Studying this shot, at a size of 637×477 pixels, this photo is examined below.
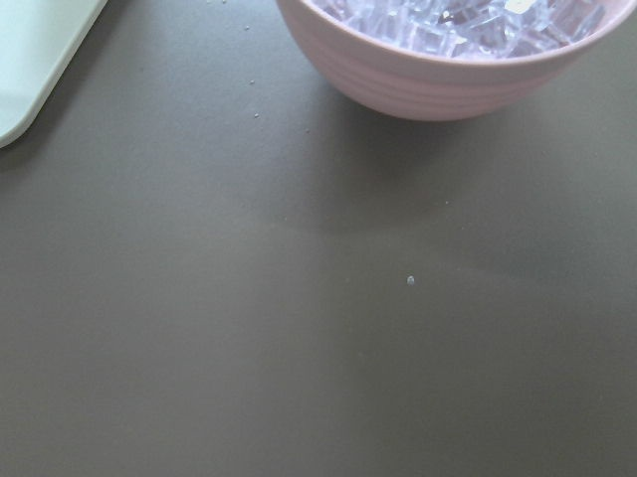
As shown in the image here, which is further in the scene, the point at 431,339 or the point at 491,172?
the point at 491,172

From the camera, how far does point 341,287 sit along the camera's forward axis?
0.893ft

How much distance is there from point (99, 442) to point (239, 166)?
0.172 meters

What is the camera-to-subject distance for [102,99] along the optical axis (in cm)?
29.8

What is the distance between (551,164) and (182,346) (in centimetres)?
26.0

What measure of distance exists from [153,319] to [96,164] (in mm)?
104

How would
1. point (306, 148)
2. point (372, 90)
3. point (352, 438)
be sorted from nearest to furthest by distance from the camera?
point (372, 90) < point (352, 438) < point (306, 148)

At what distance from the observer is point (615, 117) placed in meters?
0.324

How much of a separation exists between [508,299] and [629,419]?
0.305 ft

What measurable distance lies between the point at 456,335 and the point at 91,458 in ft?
0.675

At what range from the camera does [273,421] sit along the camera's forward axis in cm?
24.6

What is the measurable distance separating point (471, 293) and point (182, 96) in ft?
0.727

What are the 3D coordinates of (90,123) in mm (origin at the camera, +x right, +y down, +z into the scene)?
(-144, -74, 292)

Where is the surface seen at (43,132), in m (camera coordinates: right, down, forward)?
(-0.172, -0.068, 0.287)

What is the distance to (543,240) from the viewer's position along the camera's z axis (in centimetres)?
29.1

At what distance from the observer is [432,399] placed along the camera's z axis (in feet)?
0.838

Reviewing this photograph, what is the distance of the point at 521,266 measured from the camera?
285 mm

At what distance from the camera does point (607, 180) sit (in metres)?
0.308

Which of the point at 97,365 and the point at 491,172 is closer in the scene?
the point at 97,365

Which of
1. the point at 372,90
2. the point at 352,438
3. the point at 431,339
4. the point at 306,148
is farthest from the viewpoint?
the point at 306,148

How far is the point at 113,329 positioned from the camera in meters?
0.254

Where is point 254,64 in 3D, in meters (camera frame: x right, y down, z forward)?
(-0.044, -0.121, 0.315)

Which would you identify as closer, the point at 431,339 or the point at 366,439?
the point at 366,439
